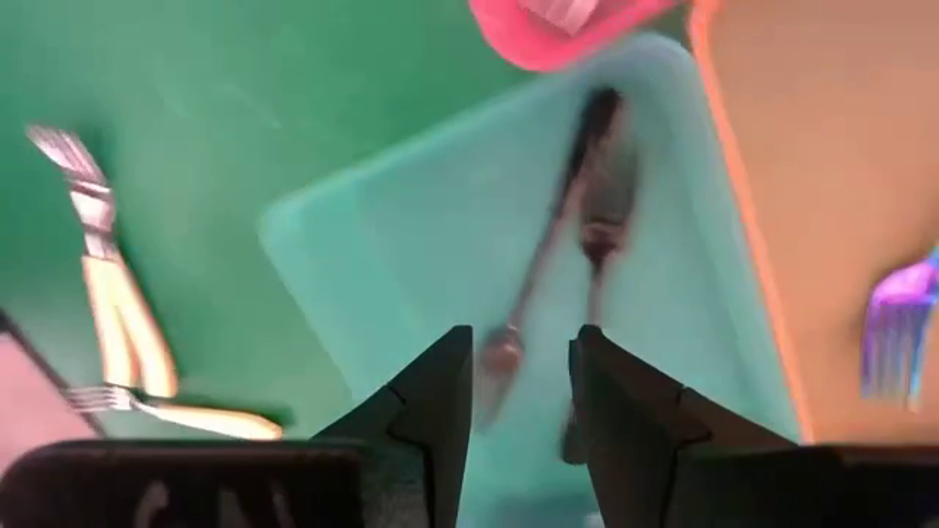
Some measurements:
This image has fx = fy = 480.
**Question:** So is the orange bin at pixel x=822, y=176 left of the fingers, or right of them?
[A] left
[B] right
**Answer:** B

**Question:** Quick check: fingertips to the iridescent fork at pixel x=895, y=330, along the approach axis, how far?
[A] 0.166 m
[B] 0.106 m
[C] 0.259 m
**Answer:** B

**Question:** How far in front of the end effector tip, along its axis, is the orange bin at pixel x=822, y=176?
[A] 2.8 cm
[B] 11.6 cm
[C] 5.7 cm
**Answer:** B

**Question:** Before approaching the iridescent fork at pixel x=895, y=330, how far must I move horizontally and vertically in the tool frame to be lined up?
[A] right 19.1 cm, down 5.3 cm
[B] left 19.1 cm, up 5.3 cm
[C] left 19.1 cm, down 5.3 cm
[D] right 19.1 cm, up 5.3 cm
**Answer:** A

